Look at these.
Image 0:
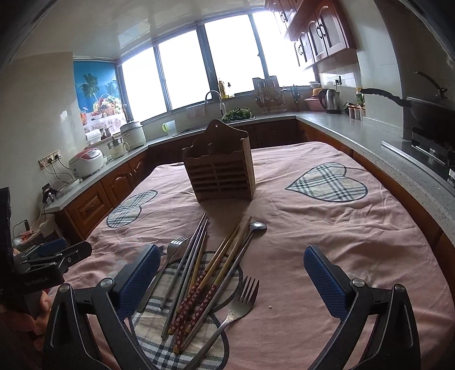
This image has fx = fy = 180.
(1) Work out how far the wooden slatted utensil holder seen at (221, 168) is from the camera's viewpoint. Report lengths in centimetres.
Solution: 37.0 centimeters
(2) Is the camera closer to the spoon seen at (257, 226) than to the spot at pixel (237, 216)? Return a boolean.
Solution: true
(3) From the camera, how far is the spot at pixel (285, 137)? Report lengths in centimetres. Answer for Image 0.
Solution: 136.7 centimeters
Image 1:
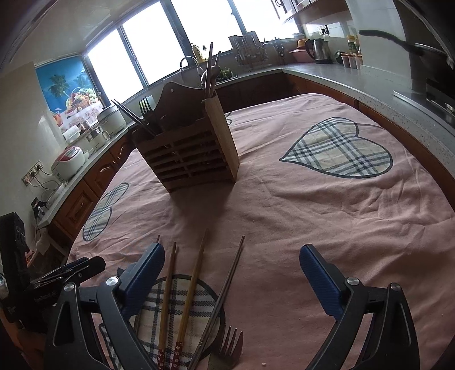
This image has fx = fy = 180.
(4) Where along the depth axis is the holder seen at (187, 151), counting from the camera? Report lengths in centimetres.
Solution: 25.6 centimeters
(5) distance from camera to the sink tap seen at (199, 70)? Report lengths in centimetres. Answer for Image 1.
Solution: 135.8 centimeters
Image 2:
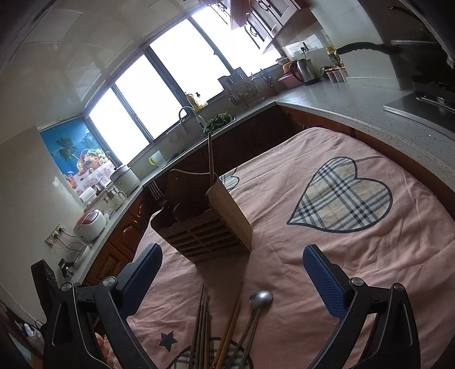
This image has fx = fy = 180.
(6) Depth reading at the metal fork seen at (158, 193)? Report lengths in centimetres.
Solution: 34.1 centimeters
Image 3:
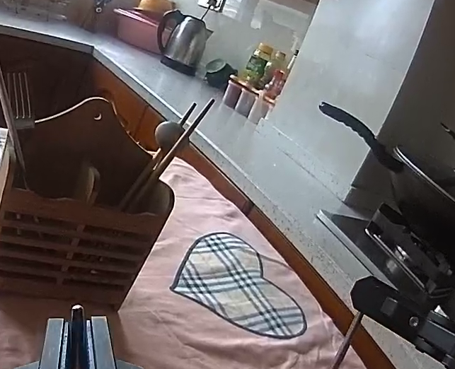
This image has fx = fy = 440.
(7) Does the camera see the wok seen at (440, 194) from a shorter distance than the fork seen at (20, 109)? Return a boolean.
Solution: false
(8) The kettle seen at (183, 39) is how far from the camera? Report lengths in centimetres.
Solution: 161.3 centimeters
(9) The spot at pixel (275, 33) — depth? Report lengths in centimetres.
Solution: 154.5 centimeters
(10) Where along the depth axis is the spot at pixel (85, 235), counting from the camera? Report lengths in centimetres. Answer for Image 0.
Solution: 81.0 centimeters
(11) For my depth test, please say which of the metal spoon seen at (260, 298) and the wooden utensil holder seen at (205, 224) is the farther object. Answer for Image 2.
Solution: the wooden utensil holder
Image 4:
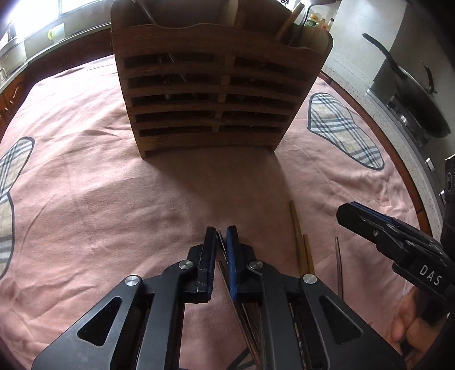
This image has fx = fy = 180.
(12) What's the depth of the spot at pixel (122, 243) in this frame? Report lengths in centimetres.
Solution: 10.8 centimeters
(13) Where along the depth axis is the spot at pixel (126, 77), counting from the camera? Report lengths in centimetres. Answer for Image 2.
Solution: 158.5 centimeters
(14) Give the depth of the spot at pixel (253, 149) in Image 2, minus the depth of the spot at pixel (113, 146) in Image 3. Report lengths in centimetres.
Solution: 97.0 centimeters
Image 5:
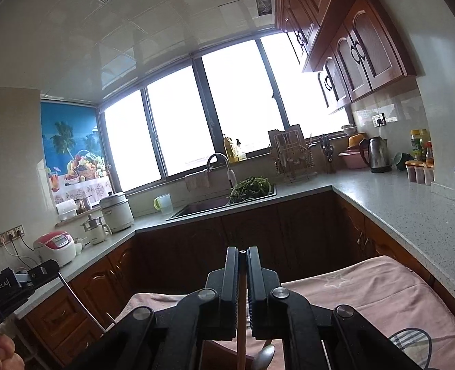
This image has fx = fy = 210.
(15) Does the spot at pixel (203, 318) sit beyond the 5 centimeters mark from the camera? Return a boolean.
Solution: true
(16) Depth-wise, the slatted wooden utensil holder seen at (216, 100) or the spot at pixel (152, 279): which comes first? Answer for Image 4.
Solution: the spot at pixel (152, 279)
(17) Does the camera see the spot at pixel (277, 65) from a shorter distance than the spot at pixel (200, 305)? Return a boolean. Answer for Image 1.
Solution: false
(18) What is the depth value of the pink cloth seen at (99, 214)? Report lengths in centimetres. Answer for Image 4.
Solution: 11.4 centimeters
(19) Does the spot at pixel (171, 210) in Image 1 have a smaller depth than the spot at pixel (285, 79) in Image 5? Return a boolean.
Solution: true
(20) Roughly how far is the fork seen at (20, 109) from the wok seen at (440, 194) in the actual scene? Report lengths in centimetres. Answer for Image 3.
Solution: 68.6 centimeters
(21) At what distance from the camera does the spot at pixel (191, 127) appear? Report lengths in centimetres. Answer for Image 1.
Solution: 22.4 centimeters
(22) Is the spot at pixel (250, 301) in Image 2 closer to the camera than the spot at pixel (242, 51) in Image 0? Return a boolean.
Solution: true
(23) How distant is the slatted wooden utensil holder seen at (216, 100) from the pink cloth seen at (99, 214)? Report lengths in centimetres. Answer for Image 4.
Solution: 12.4 centimeters
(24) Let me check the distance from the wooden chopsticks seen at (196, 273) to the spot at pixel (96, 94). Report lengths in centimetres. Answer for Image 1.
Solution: 269.5 centimeters
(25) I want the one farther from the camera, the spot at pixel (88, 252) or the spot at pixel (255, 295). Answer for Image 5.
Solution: the spot at pixel (88, 252)
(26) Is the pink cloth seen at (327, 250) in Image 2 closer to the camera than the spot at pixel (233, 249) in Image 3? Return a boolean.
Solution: true
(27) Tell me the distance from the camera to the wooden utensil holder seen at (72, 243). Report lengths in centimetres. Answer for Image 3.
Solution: 34.7 centimeters
